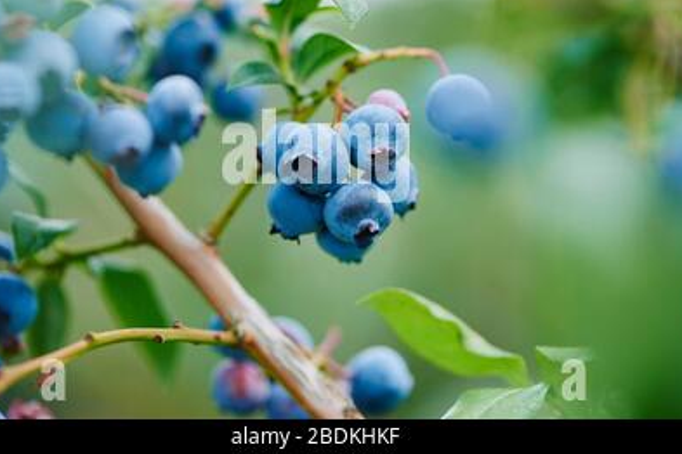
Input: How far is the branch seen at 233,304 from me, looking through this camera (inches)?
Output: 15.0 in
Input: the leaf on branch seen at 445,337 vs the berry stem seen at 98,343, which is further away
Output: the leaf on branch
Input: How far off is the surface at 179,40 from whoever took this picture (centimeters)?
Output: 43.4 cm
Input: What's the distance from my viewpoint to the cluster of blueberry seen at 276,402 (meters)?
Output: 0.424 m
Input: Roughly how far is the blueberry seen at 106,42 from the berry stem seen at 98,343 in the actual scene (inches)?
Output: 2.6 in
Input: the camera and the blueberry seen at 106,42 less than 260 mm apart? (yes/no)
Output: no
